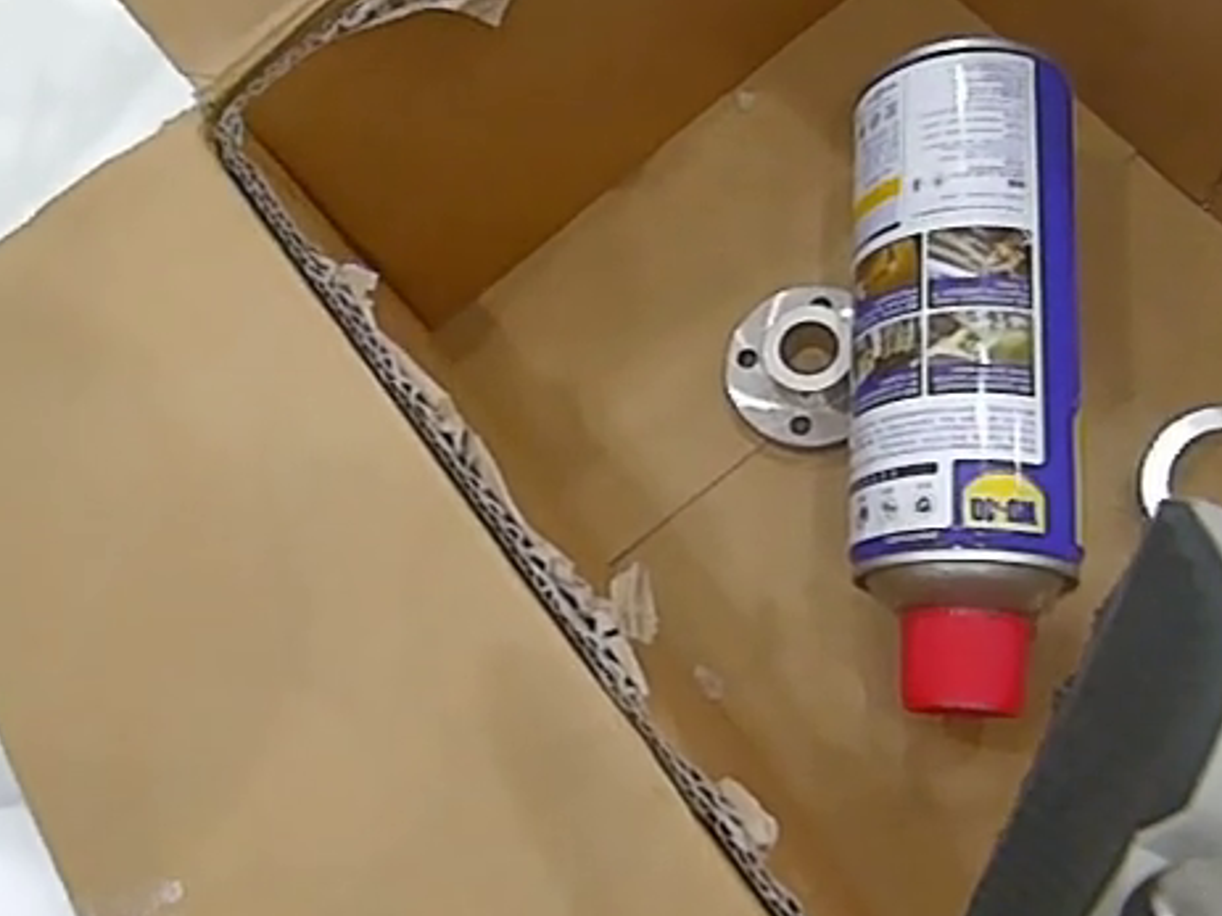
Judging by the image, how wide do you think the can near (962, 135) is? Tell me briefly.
The width of the can near (962, 135) is 6.2 cm.
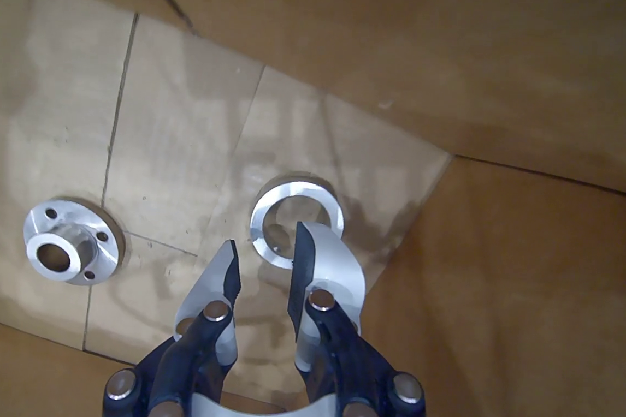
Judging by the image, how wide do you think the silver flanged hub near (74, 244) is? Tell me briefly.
The width of the silver flanged hub near (74, 244) is 6.2 cm.
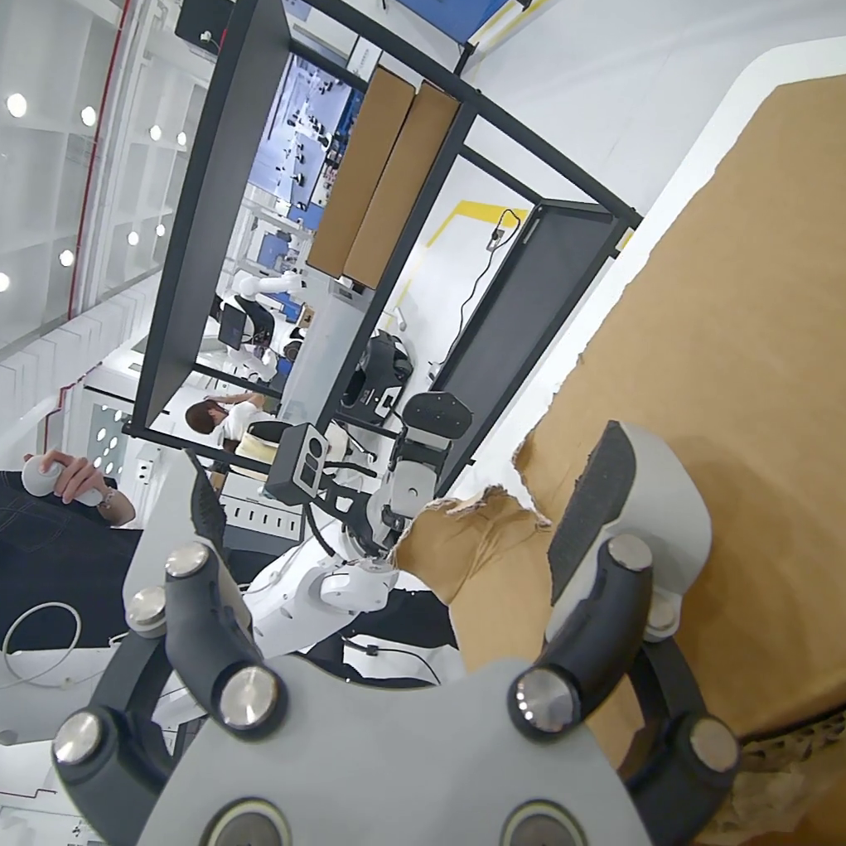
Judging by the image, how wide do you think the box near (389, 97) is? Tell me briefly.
The width of the box near (389, 97) is 6.3 cm.
